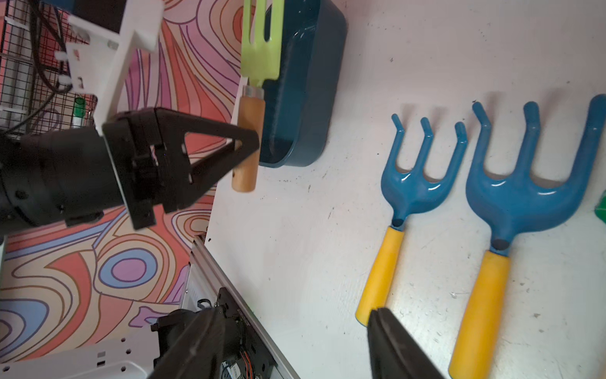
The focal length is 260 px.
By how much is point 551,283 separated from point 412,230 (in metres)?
0.11

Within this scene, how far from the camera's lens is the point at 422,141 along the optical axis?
27.8 cm

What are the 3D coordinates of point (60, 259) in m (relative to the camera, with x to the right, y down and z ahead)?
(-0.498, 0.132, 0.535)

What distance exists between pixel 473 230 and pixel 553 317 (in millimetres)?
73

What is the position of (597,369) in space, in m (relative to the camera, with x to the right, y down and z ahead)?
(0.191, 0.108, 0.178)

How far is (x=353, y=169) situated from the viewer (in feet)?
1.12

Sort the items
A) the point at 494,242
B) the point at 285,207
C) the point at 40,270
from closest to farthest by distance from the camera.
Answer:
the point at 494,242 < the point at 285,207 < the point at 40,270

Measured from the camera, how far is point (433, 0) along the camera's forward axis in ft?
0.93

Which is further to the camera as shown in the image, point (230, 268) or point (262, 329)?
point (230, 268)

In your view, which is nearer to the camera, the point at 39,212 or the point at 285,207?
the point at 39,212

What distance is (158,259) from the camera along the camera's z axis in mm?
659

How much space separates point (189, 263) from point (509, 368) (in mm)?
686

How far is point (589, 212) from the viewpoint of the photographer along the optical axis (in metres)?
0.19

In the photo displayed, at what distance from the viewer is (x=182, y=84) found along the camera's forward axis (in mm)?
591

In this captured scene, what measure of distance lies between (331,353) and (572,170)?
29.8 centimetres

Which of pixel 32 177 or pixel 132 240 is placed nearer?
pixel 32 177

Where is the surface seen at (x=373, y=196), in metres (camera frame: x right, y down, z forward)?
(0.084, 0.008, 0.317)

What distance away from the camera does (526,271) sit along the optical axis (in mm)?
208

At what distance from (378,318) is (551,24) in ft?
0.89

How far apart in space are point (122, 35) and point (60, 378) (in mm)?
380

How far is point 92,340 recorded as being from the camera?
2.009 feet

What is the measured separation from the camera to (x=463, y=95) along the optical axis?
0.25 m

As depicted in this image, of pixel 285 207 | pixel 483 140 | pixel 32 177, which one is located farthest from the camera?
pixel 285 207
